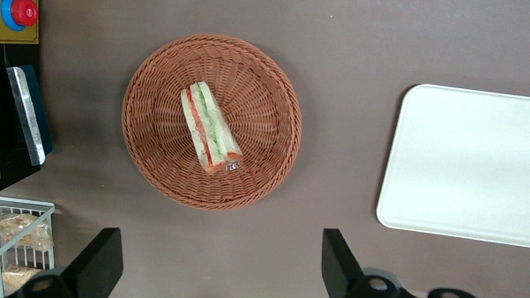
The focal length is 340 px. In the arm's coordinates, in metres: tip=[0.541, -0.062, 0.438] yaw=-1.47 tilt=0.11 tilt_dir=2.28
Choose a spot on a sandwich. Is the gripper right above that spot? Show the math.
Sandwich: at (210, 130)
Where the gripper would land: (264, 98)
Gap right in the picture ≈ -0.078 m
Gap up in the picture ≈ -0.036 m
Picture right, in the arm's axes = (cos(yaw), sin(yaw)) = (cos(-1.47), sin(-1.47)) = (0.101, -0.995)
Picture up, in the arm's axes = (-sin(yaw), cos(yaw)) = (0.995, 0.101)
Move = gap right × picture right + gap up × picture up = -0.078 × (0.101, -0.995) + (-0.036) × (0.995, 0.101) = (-0.044, 0.074) m
Goal = tip + move = (0.541, -0.062) + (-0.044, 0.074) = (0.497, 0.012) m
Distance to move = √((-0.044)² + 0.074²) = 0.086 m
Lined up (within 0.02 m)? 0.086 ≥ 0.02, so no
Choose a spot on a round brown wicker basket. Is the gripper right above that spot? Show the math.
Round brown wicker basket: at (154, 76)
Where the gripper would land: (264, 98)
Gap right in the picture ≈ -0.178 m
Gap up in the picture ≈ 0.039 m
Picture right, in the arm's axes = (cos(yaw), sin(yaw)) = (cos(-1.47), sin(-1.47)) = (0.101, -0.995)
Picture up, in the arm's axes = (-sin(yaw), cos(yaw)) = (0.995, 0.101)
Move = gap right × picture right + gap up × picture up = -0.178 × (0.101, -0.995) + 0.039 × (0.995, 0.101) = (0.021, 0.181) m
Goal = tip + move = (0.541, -0.062) + (0.021, 0.181) = (0.562, 0.119) m
Distance to move = √(0.021² + 0.181²) = 0.182 m
Lined up (within 0.02 m)? 0.182 ≥ 0.02, so no
